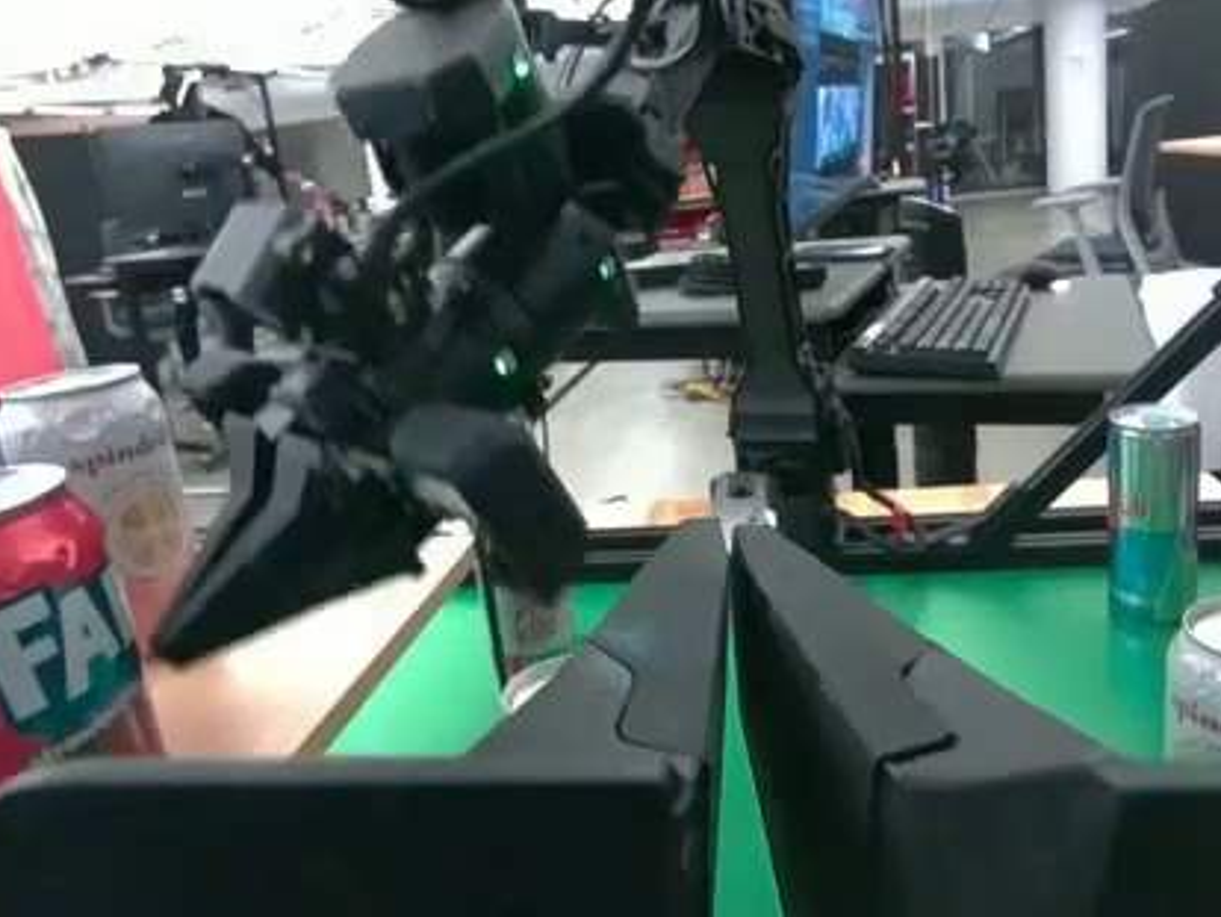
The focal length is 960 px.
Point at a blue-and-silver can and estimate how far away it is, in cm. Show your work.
Position in the image: (1151, 429)
Edge pixels: (1153, 405), (1153, 620)
Size in the image = 620 - 405 = 215 px
True size ≈ 14.0 cm
Distance = focal length × true size / size in the image = 960 × 14.0 / 215 = 62.5 cm
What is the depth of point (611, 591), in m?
0.762
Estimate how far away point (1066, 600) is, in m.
0.666
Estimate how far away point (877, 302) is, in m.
1.294
